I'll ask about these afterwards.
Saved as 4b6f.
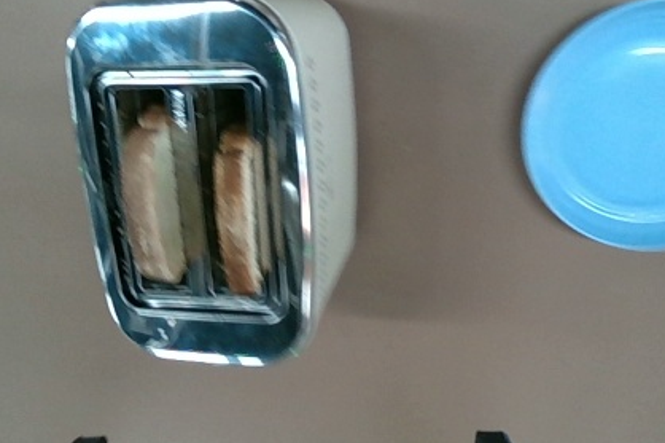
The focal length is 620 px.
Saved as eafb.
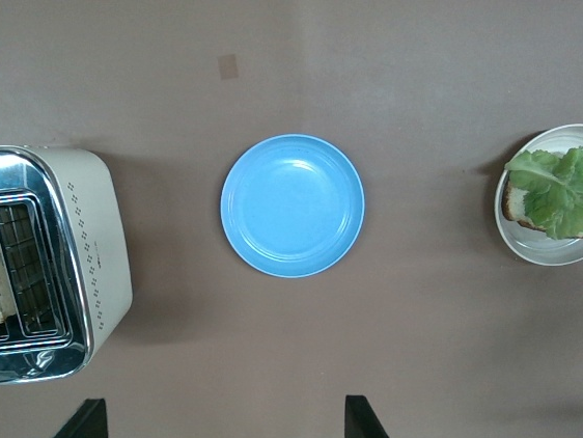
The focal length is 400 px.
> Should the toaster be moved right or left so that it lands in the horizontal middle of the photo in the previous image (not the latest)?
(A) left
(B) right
B
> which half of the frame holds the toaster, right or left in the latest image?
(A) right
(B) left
B
